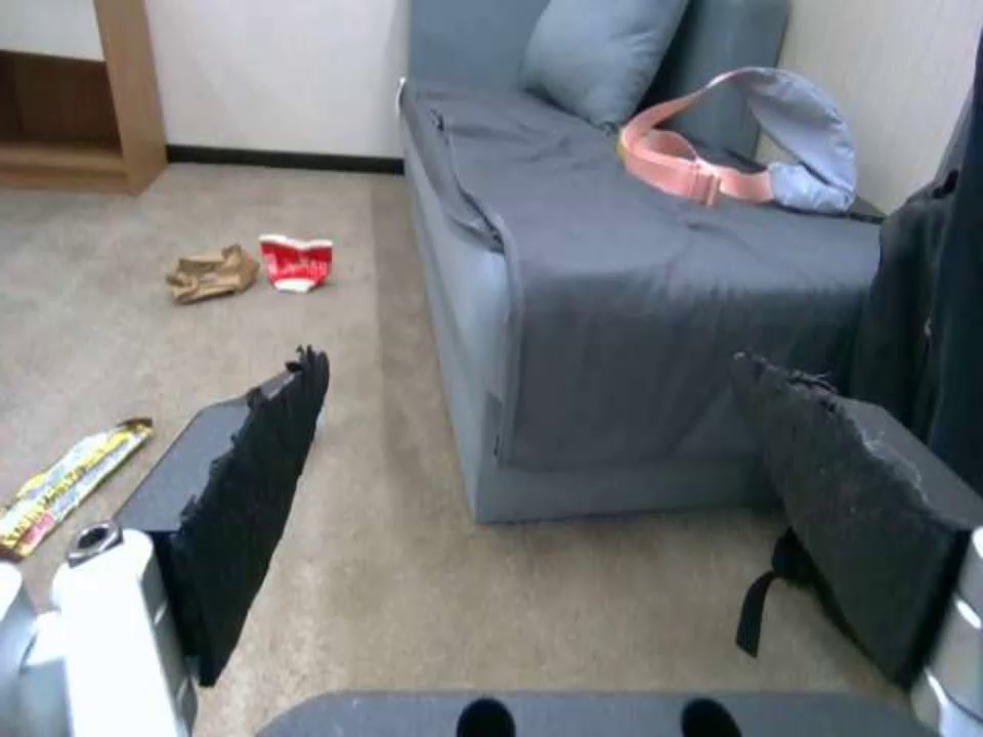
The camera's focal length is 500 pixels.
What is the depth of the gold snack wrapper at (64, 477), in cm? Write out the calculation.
Real size ≈ 6.3 cm
Edges: (52, 465), (85, 498)
Size in the image = sqrt((85 - 52)^2 + (498 - 465)^2) = 47 px
Distance from the camera = focal length * real size / size in the image = 500 * 6.3 / 47 = 67.0 cm
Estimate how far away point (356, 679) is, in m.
0.539
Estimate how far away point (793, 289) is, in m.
0.615
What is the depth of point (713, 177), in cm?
81.5
